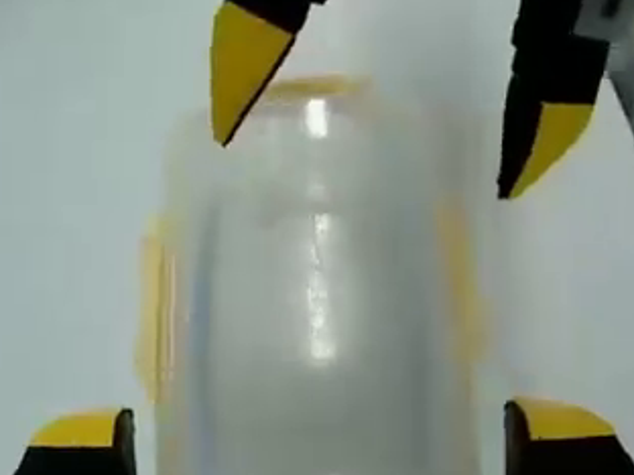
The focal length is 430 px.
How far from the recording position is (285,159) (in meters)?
0.24

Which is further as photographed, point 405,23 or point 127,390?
point 405,23

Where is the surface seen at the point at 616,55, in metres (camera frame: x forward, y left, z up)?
(0.269, -0.247, 0.145)

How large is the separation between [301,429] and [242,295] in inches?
2.90

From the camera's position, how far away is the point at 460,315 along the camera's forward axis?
0.21m

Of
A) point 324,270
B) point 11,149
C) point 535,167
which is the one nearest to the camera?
point 535,167

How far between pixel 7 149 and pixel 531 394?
369mm

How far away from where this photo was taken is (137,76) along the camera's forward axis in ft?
0.87

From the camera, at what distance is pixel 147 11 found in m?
0.29

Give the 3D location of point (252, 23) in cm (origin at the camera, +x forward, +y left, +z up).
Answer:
(9.5, 1.6, 5.2)

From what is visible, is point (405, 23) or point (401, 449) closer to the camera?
point (401, 449)

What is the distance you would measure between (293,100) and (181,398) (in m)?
0.18

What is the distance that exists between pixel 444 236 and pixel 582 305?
3.71 inches

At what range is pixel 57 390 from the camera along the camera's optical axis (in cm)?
19.6

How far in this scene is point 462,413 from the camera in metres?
0.20

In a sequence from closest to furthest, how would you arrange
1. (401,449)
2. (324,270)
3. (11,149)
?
(401,449) → (324,270) → (11,149)

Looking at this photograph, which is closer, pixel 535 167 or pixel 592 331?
pixel 535 167

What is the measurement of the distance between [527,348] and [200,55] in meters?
0.28

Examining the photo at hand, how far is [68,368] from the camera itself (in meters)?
0.20

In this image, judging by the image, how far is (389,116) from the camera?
0.833 ft

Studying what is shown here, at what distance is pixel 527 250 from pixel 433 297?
0.06 m

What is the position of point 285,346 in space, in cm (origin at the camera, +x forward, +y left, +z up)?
(20.8, 1.6, -5.4)

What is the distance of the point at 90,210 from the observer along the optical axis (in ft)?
0.76
